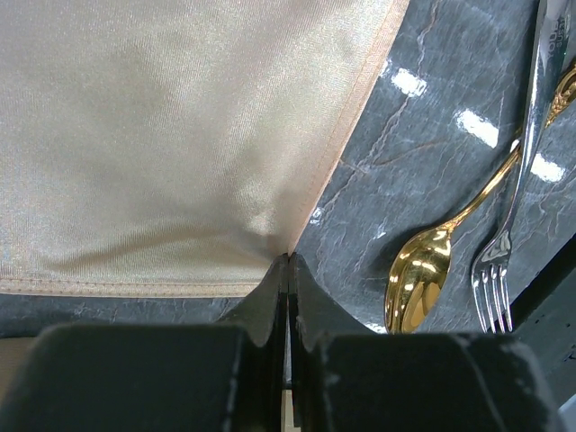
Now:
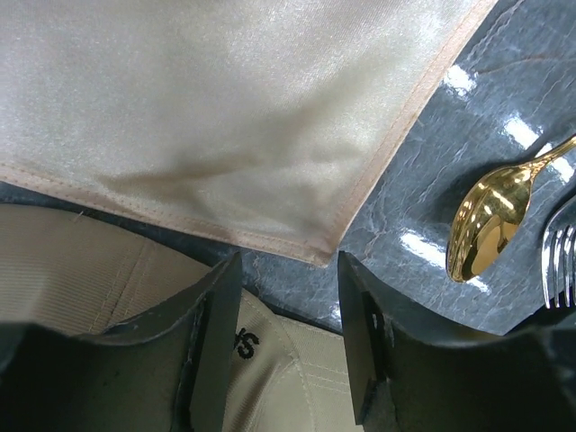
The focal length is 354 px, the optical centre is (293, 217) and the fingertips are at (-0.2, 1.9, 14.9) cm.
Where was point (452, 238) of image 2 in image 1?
[387, 298]
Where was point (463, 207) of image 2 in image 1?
[395, 269]
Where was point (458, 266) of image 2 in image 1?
[396, 323]
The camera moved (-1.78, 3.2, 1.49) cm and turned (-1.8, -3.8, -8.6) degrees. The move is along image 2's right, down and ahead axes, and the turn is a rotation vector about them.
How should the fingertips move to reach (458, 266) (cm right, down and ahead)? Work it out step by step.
Same point in image 1: (396, 323)
Lens distortion: small
With the camera's turn undone = (396, 323) rotated by (1.8, 3.8, 8.6) degrees = (404, 329)
Shift in y = 329 - 266 = 63 px
Pixels from centre = 329 - 217 = 112 px
Depth = (focal length × move down - pixels from centre × move ahead) / shift = (354 × 3.2 - 112 × 1.49) / 63 = (1132.8 - 166.88) / 63 = 965.92 / 63 = 15.3 cm
Right of the camera = (x - centre x) × depth / focal length = (458 - 293) × 15.3 / 354 = 7.1 cm
Down from the camera = (y - centre y) × depth / focal length = (266 - 217) × 15.3 / 354 = 2.1 cm
Offset = (right, down, depth) - fingertips = (7.1, 2.1, 15.3) - (-0.2, 1.9, 14.9) = (7.3, 0.2, 0.4) cm
Between the fingers? no
